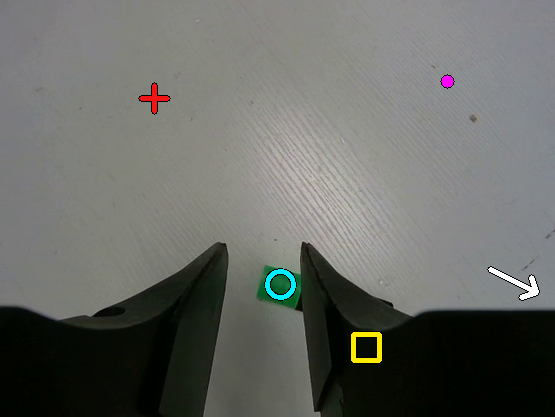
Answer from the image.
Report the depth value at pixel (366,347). 4.6 centimeters
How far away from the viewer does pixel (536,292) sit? 26.8 centimeters
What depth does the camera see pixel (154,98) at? 29.3 centimeters
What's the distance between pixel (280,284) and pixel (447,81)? 22.1 centimeters
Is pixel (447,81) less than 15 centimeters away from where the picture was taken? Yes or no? No
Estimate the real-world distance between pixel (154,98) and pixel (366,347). 29.8 centimeters
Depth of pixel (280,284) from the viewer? 26.0 centimeters
